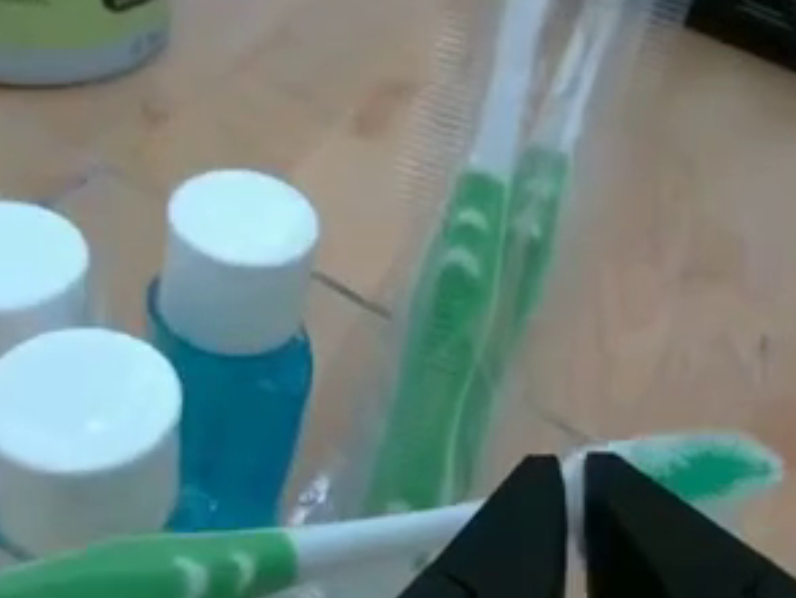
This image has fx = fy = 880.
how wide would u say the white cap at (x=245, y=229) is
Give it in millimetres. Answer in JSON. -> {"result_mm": 21}
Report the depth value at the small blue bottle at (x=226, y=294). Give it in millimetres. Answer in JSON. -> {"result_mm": 128}
